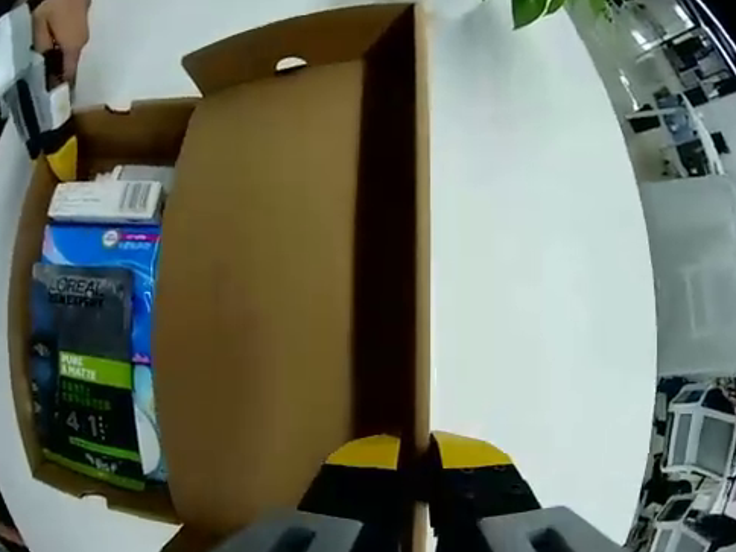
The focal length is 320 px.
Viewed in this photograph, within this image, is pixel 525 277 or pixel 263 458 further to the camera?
pixel 525 277

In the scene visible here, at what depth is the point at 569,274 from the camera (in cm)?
37.9

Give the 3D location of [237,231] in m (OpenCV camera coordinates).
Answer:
(-0.067, -0.023, 0.154)

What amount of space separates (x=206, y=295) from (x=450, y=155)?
0.990 feet

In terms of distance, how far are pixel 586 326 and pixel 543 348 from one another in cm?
10.2

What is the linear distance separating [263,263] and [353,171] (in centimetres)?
6.2

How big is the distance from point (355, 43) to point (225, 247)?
13.7 cm

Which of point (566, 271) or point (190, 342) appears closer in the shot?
point (190, 342)

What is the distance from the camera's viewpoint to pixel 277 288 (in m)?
0.145

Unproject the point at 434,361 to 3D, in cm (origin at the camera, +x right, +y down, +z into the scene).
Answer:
(6.4, 8.4, 30.3)

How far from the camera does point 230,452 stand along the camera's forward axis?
13.6 centimetres

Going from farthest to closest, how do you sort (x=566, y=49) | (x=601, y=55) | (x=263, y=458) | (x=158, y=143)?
1. (x=601, y=55)
2. (x=566, y=49)
3. (x=158, y=143)
4. (x=263, y=458)

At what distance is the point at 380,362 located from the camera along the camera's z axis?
0.438 feet

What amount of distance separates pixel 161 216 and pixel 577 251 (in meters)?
0.494

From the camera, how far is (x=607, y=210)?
0.439 meters

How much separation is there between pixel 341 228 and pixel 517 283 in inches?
10.92

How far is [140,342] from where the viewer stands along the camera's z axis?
17.8cm

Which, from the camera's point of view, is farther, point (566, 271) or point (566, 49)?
point (566, 49)

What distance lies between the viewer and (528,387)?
33.4 cm

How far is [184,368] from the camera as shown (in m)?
0.148

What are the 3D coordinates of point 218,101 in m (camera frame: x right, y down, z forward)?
(-0.104, -0.118, 0.176)

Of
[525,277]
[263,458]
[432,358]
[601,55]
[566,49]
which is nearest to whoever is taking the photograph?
[263,458]

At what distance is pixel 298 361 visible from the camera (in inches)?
5.43
